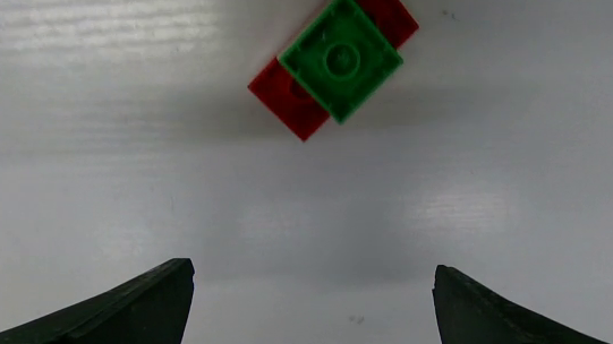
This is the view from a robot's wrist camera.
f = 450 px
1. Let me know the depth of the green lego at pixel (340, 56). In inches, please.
6.1 inches.
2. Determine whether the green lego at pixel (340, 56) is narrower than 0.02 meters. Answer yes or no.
No.
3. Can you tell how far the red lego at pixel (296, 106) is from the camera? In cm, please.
17.6 centimeters.
